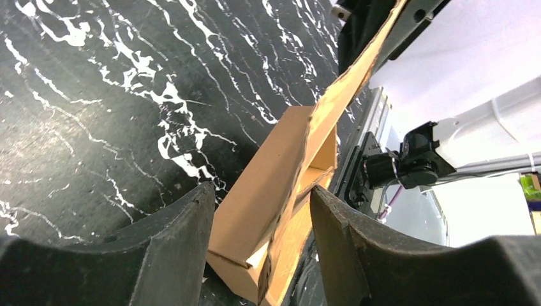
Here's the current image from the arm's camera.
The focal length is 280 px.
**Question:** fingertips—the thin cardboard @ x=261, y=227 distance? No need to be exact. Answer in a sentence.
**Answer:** Distance from the claw tips to the thin cardboard @ x=261, y=227 is estimated at 56 millimeters.

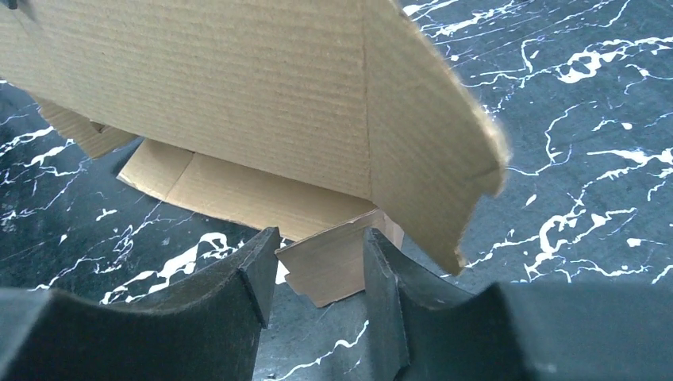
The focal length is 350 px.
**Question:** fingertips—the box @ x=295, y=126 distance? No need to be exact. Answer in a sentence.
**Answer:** Distance from the claw tips to the box is estimated at 51 millimeters.

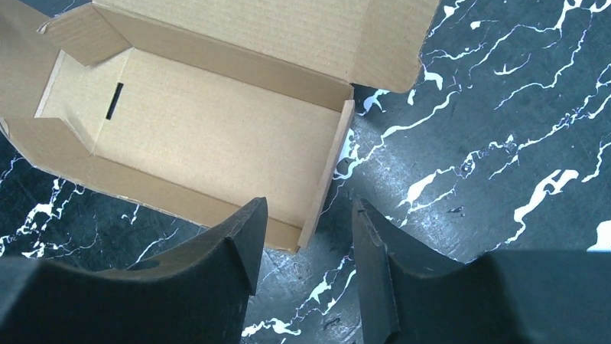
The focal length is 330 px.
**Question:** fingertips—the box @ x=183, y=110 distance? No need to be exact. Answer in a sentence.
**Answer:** Distance from the claw tips to the box is estimated at 153 millimeters.

